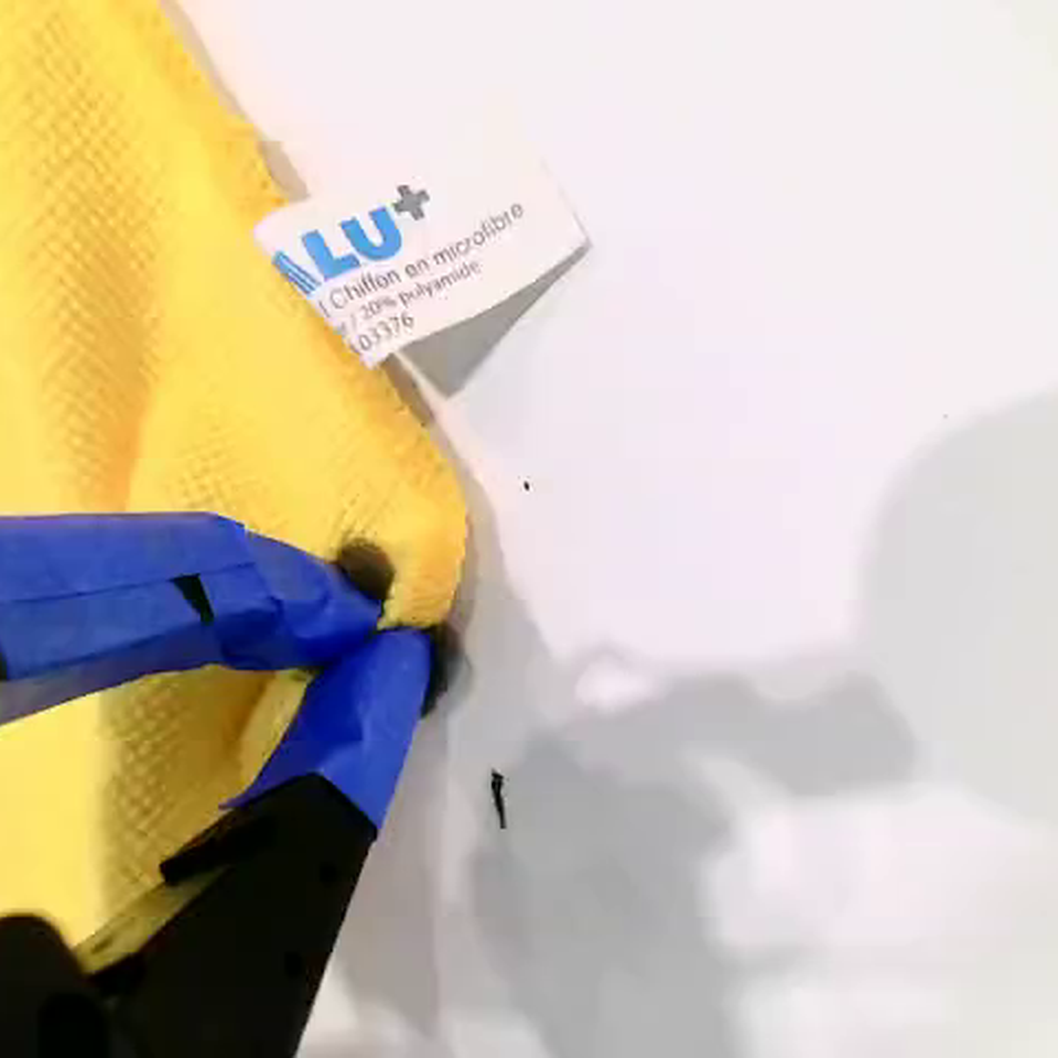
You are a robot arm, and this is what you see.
Operator: Is the tag small enough across to fit a 1.2 cm opening?
A: No
B: Yes
Robot: A
Operator: how big is the tag lengthwise
Round it.
Robot: 4 cm
Operator: I'd like the distance from the camera to the tag.
A: 15 cm
B: 23 cm
Robot: A
